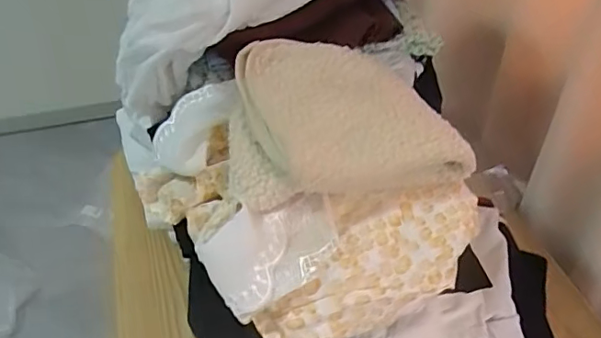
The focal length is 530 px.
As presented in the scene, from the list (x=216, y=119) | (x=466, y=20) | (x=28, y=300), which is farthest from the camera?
(x=28, y=300)

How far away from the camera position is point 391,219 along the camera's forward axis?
43.2 centimetres

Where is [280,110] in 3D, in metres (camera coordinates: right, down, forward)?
(-0.017, -0.050, 0.455)

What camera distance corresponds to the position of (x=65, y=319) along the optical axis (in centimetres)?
145.4

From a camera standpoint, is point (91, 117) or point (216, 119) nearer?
point (216, 119)

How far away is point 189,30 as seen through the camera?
1.666 ft

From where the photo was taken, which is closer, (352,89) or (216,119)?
(352,89)

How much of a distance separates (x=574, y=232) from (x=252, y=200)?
20.56 inches

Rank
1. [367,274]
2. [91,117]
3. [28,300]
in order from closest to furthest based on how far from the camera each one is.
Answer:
[367,274]
[28,300]
[91,117]

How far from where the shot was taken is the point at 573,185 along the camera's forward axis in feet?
2.337

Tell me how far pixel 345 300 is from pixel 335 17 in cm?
31.6

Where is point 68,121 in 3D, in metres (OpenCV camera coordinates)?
(-0.885, -0.180, 2.013)

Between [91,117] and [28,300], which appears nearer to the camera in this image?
[28,300]

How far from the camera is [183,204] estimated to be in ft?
1.672

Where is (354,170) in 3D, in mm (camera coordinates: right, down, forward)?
(41, 1, 407)

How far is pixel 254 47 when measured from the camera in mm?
498

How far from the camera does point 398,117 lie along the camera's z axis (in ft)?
1.448

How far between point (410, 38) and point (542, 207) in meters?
0.346

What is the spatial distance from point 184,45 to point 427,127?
25.1 centimetres

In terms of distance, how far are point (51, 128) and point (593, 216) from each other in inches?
75.00

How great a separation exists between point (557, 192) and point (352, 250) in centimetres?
45.2

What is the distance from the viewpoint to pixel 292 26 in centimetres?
55.9

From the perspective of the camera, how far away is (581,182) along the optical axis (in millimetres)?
699
